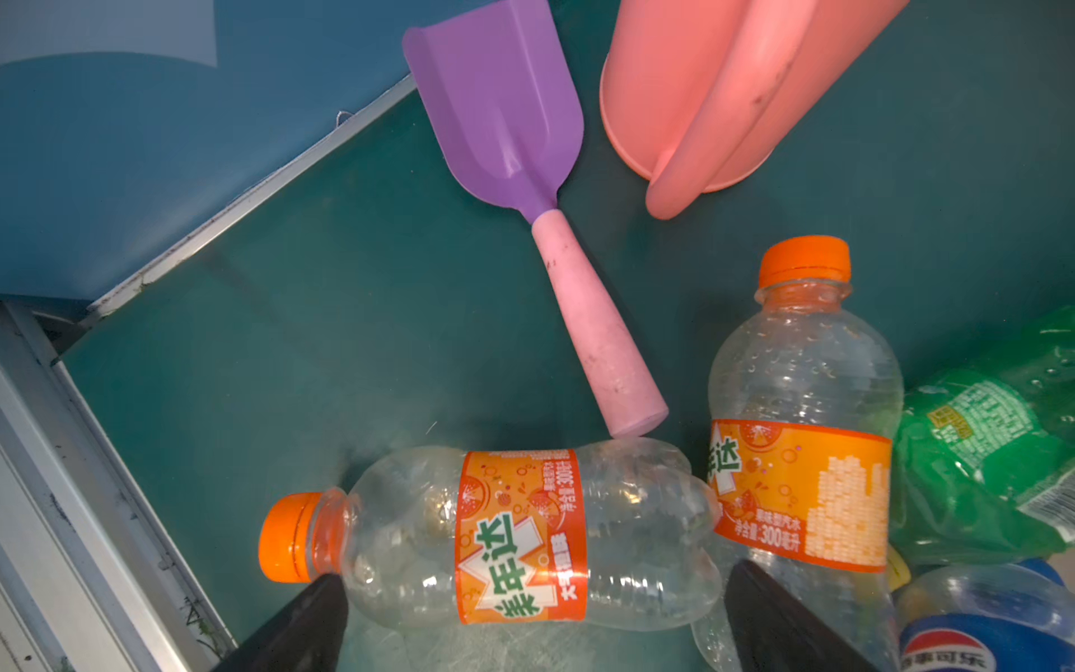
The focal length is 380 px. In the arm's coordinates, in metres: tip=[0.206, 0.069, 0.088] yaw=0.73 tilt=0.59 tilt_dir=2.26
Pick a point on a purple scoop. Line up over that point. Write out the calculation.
Purple scoop: pixel (487, 64)
Going straight down, the gripper lands at: (524, 559)
Gap right in the picture ≈ -0.017 m
Gap up in the picture ≈ 0.199 m
Picture right, in the arm's axes = (cos(yaw), sin(yaw)) = (cos(0.73), sin(0.73)) = (0.745, 0.667)
Picture up, in the arm's axes = (-sin(yaw), cos(yaw)) = (-0.667, 0.745)
Move = gap right · picture right + gap up · picture up = -0.017 · (0.745, 0.667) + 0.199 · (-0.667, 0.745) = (-0.145, 0.137) m
New position = tip + move = (0.206, 0.069) + (-0.145, 0.137) = (0.061, 0.206) m
Distance to move = √((-0.145)² + 0.137²) = 0.199 m
Already lined up (within 0.02 m)? 0.199 ≥ 0.02, so no
